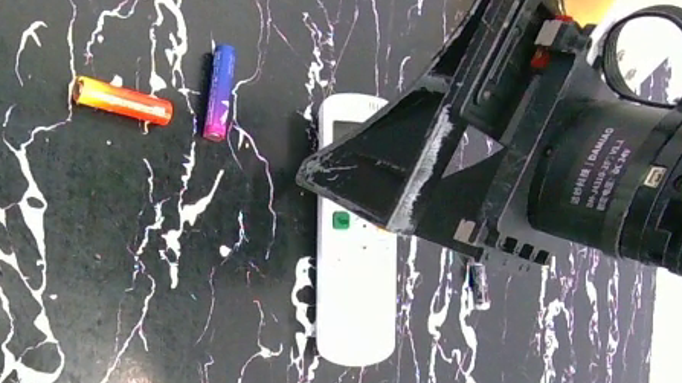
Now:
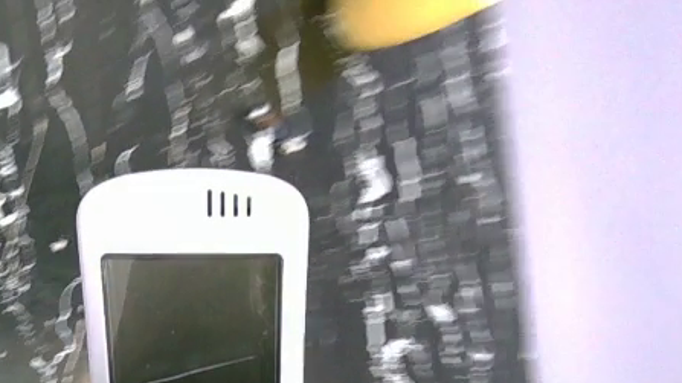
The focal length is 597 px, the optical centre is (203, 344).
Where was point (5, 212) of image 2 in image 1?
[321, 77]
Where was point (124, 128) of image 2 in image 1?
[407, 37]
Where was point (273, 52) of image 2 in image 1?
hidden
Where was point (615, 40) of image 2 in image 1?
out of view
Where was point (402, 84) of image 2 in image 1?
hidden
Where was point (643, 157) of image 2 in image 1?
out of view
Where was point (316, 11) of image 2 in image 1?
out of view
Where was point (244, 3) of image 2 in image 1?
out of view
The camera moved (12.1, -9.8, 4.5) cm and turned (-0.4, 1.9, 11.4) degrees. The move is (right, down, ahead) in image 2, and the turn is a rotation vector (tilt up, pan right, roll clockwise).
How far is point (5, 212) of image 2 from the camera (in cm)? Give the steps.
In image 1: (321, 77)
Lens distortion: small
Corrected for the turn = (321, 77) rotated by (0.4, -1.9, -11.4) degrees = (246, 57)
Disparity in x = 246 - 5 = 241 px
Pixels from centre = 246 - 203 = 43 px
Depth = (focal length * move right - pixels from centre * move ahead) / disparity = (597 * 12.1 - 43 * 4.5) / 241 = (7223.7 - 193.5) / 241 = 7030.2 / 241 = 29.2 cm
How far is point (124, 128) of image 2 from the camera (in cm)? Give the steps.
In image 1: (407, 37)
Lens distortion: small
Corrected for the turn = (407, 37) rotated by (0.4, -1.9, -11.4) degrees = (322, 2)
Disparity in x = 322 - 124 = 198 px
Pixels from centre = 322 - 203 = 119 px
Depth = (focal length * move right - pixels from centre * move ahead) / disparity = (597 * 12.1 - 119 * 4.5) / 198 = (7223.7 - 535.5) / 198 = 6688.2 / 198 = 33.8 cm
